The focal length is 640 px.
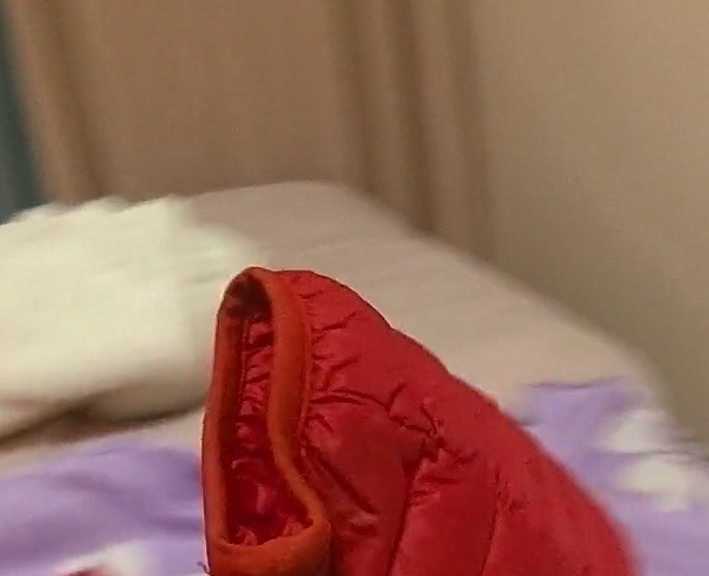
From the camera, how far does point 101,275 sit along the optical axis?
0.60m

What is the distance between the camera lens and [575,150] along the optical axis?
119.6 cm

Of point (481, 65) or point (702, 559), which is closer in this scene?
point (702, 559)

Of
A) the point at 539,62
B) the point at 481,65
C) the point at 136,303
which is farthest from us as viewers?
the point at 481,65

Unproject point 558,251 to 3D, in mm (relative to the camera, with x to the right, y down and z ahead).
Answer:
(420, -91, 1301)

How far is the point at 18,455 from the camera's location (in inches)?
21.28

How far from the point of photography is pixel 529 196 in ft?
4.45

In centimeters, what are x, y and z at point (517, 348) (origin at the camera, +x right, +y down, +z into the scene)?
(18.5, 6.2, 71.5)

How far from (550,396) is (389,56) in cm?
97.0

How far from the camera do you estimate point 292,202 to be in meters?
1.23

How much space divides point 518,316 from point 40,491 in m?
0.59

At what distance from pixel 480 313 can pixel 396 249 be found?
0.892ft

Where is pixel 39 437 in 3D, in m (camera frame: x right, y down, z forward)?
(-0.301, 0.133, 0.553)

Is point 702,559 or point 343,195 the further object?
point 343,195

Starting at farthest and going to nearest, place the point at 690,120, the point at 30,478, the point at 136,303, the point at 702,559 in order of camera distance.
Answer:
the point at 690,120
the point at 136,303
the point at 30,478
the point at 702,559

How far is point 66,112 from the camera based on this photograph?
3.708 ft

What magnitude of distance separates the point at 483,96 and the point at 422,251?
574mm

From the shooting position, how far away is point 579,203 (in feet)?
3.99

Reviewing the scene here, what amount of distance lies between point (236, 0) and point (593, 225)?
2.662ft

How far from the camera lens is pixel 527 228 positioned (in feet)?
4.53

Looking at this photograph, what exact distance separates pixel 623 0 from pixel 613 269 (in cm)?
50.3

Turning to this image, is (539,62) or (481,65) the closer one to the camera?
(539,62)

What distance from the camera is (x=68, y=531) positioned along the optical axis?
0.49 m
